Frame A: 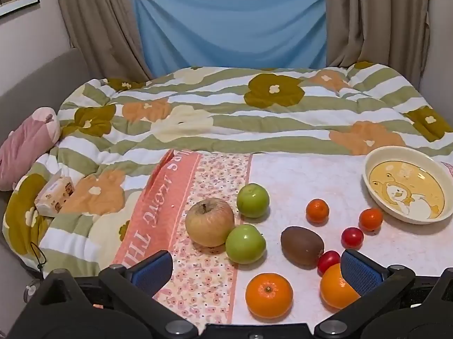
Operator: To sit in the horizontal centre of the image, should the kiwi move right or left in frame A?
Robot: left
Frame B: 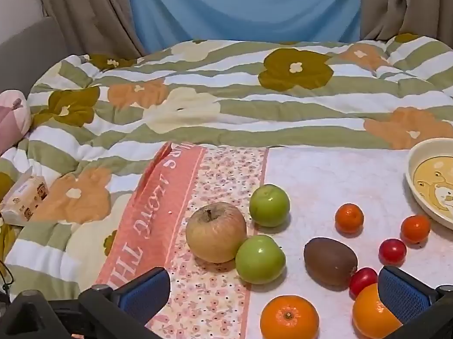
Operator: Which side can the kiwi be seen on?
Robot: right
